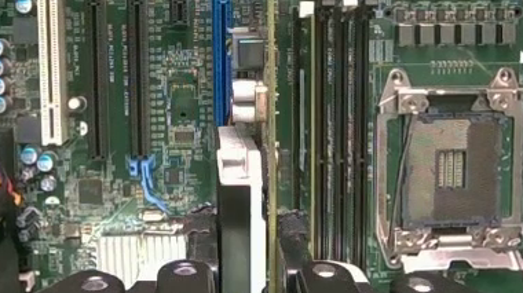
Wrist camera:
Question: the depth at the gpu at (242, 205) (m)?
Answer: The camera sees the gpu at (242, 205) at a depth of 0.134 m.

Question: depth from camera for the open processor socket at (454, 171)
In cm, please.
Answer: The camera is separated from the open processor socket at (454, 171) by 27.4 cm.

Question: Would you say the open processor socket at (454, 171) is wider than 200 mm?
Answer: Nope.

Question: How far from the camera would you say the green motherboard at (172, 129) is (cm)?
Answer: The z-distance from the camera to the green motherboard at (172, 129) is 27.0 cm.

